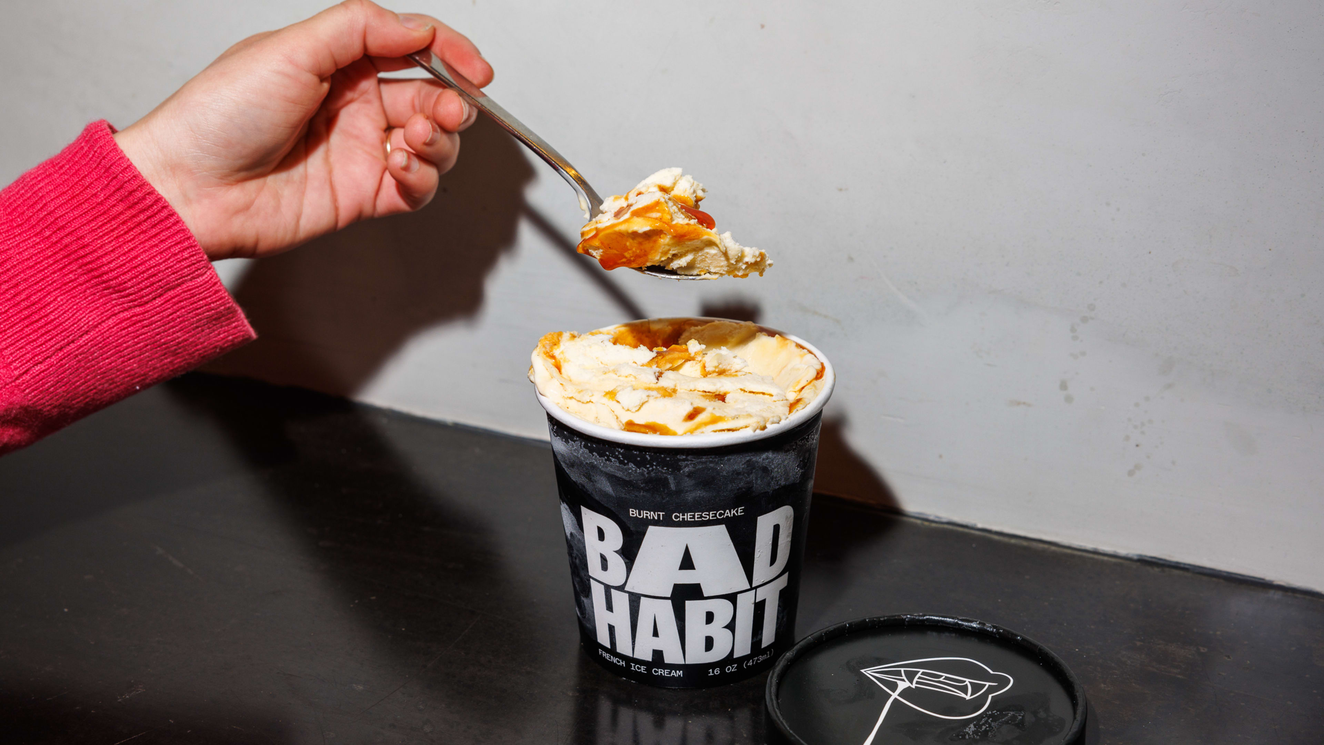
Is the black pint container at (686, 541)'s width under 0.05 m? Reply YES or NO.
NO
Can you estimate how long the white rim of pint at (701, 438) is?
About 0.085 m
What's the camera's distance to the black pint container at (686, 541)?
About 0.389 m
